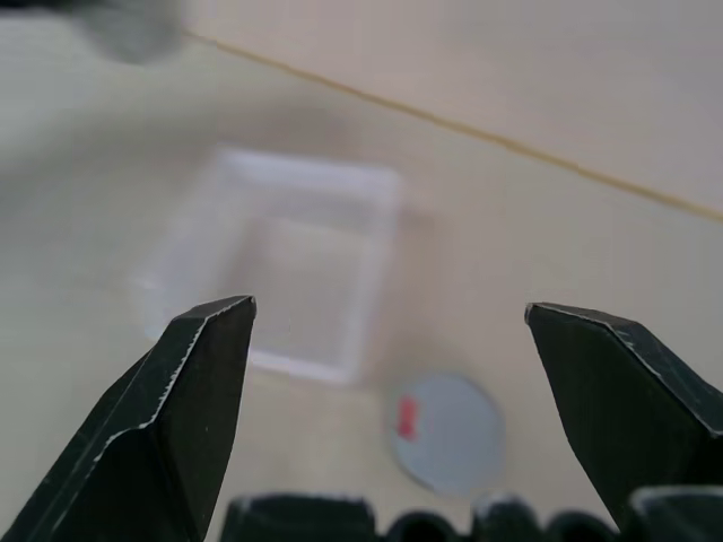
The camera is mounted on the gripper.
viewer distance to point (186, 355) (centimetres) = 6.7
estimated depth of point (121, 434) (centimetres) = 5.6
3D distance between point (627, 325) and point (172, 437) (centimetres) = 7.3
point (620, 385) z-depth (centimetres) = 7.1
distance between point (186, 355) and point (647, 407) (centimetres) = 6.9
